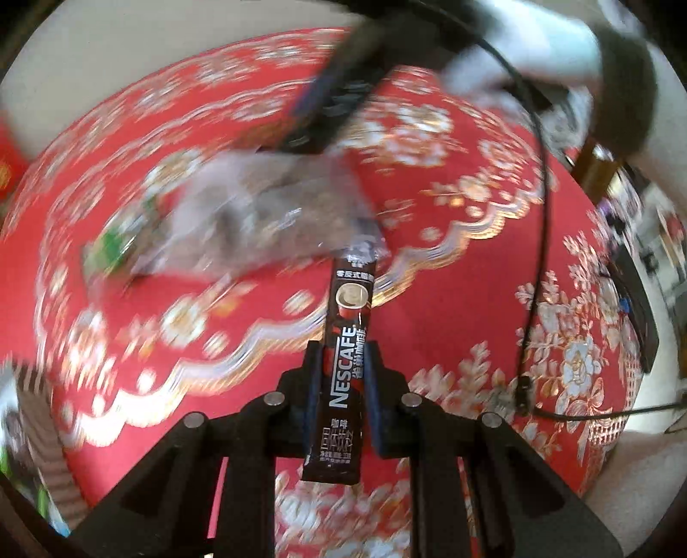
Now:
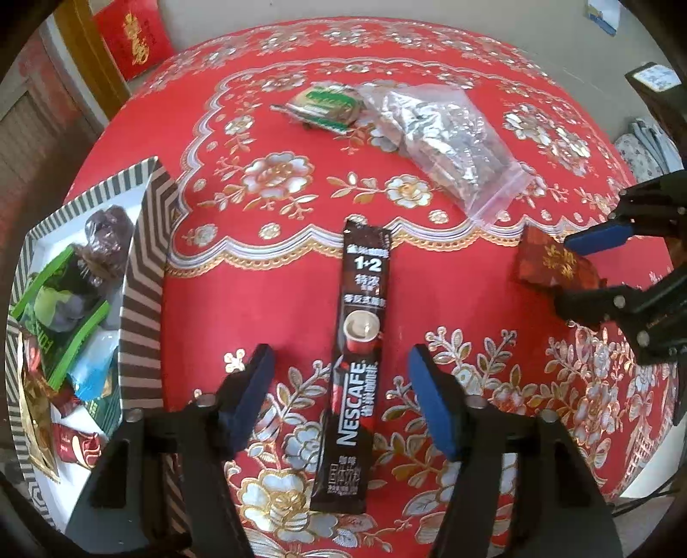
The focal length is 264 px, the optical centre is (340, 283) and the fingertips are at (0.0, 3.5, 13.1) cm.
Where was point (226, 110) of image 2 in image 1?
[50, 259]
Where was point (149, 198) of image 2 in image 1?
[20, 397]
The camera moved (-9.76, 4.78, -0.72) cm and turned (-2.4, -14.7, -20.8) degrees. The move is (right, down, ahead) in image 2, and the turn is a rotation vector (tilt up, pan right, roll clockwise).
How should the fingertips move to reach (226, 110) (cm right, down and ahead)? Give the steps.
Match in image 1: (50, 259)
Lens distortion: too large to triangulate
Depth by eye ≈ 19.9 cm
Right of the camera ≈ -11.1 cm
Down from the camera ≈ -16.9 cm
Offset = (right, down, depth) − fingertips = (-11.1, -16.9, 19.9) − (0.0, 3.5, 13.1) = (-11.1, -20.4, 6.8) cm
Between the fingers? no
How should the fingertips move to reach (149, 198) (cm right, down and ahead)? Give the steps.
Match in image 1: (20, 397)
Lens distortion: too large to triangulate
Depth by eye ≈ 12.0 cm
Right of the camera ≈ -11.3 cm
Down from the camera ≈ -5.0 cm
Offset = (right, down, depth) − fingertips = (-11.3, -5.0, 12.0) − (0.0, 3.5, 13.1) = (-11.3, -8.5, -1.1) cm
Between the fingers? no
